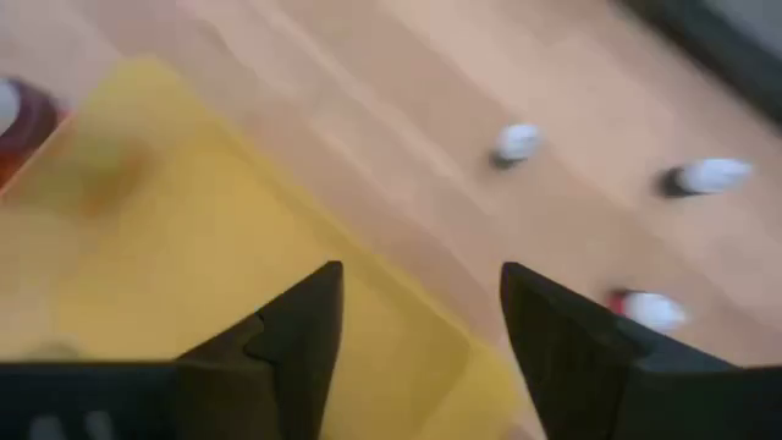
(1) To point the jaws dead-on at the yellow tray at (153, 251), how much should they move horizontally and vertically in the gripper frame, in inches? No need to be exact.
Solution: In the gripper's own frame, pointing the fingers straight at the yellow tray at (153, 251) calls for a shift of 6 inches to the left and 2 inches down.
